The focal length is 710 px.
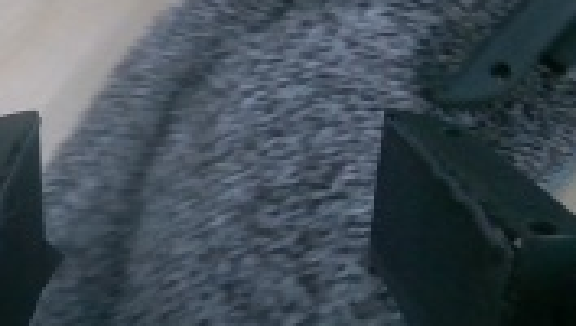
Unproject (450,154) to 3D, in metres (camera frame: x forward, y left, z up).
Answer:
(0.089, -0.019, 0.001)

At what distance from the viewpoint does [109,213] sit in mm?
143

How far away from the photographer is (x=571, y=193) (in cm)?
19.4

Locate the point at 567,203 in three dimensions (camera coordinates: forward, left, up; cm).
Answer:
(19.3, -6.7, -1.0)

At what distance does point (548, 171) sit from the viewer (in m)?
0.183

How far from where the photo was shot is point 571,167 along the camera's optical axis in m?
0.189

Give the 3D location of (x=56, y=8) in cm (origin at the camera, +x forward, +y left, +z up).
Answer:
(18.8, 6.4, 4.3)

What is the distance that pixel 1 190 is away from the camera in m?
0.076

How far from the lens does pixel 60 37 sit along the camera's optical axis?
18.3 centimetres

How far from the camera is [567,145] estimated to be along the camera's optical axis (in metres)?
0.184

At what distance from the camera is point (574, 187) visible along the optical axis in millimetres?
196

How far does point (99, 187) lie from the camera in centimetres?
14.8
